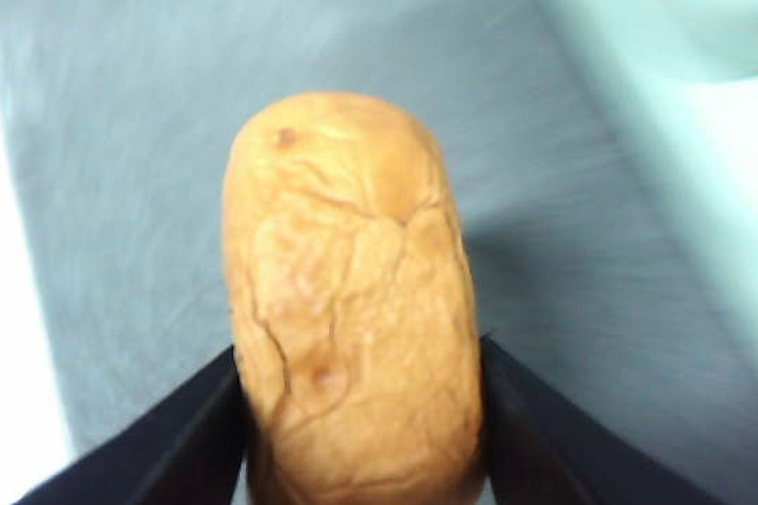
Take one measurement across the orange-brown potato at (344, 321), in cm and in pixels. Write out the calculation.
Physical size ≈ 4.1 cm
Edge pixels: (231, 334), (474, 307)
Size in pixels = √((474 − 231)² + (334 − 307)²) = 244 px
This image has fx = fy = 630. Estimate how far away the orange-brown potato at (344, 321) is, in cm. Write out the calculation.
Distance = focal length × physical size ÷ size in pixels = 630 × 4.1 ÷ 244 = 10.6 cm
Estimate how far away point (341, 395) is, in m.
0.097
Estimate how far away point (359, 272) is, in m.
0.100
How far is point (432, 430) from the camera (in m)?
0.099
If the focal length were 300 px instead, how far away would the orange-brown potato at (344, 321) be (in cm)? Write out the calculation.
Distance = focal length × physical size ÷ size in pixels = 300 × 4.1 ÷ 244 = 5.0 cm
